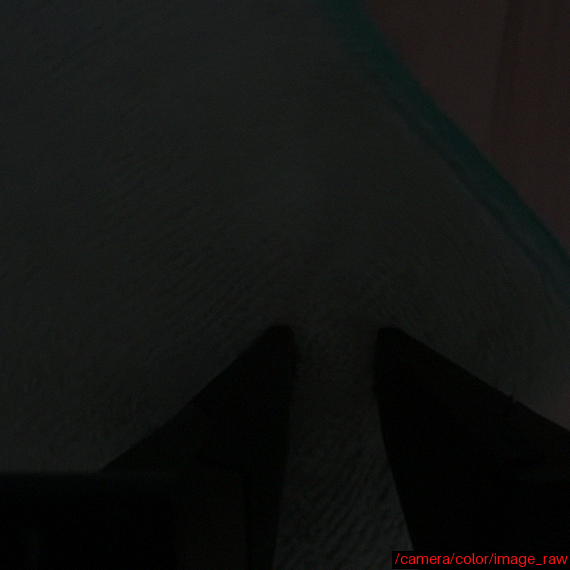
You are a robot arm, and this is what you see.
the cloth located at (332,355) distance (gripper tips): 1.6 cm
